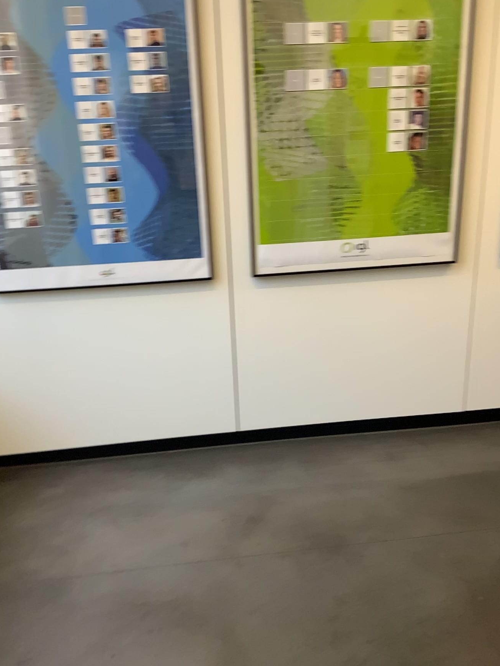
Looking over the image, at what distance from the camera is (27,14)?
224cm

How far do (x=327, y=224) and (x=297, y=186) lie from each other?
0.21 metres

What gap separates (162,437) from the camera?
9.68 ft

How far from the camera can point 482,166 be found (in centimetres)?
264

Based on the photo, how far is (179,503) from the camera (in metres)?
2.57

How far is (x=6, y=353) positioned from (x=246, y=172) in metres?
1.31

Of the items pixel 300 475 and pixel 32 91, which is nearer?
pixel 32 91

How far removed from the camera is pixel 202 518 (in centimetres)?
247

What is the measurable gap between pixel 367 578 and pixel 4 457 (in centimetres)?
174

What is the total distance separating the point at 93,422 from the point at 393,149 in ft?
5.94

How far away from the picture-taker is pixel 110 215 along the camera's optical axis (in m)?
2.52

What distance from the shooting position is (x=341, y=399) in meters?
2.97

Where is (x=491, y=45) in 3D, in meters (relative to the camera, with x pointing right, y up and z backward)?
(0.98, 1.17, -2.47)

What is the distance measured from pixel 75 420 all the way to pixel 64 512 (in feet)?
1.52

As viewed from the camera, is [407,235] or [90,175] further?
[407,235]

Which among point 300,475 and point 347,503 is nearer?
point 347,503

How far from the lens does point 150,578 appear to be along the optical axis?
216 centimetres

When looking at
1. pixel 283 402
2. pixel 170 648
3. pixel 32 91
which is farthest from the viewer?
pixel 283 402

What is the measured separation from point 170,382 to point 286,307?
2.08ft

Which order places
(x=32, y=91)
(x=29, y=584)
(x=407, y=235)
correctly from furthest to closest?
(x=407, y=235), (x=32, y=91), (x=29, y=584)

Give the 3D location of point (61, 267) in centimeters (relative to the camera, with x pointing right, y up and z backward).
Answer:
(-79, 28, -259)

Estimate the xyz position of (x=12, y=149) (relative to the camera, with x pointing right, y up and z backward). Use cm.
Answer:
(-93, 72, -240)

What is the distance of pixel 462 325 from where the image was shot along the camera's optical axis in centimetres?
289
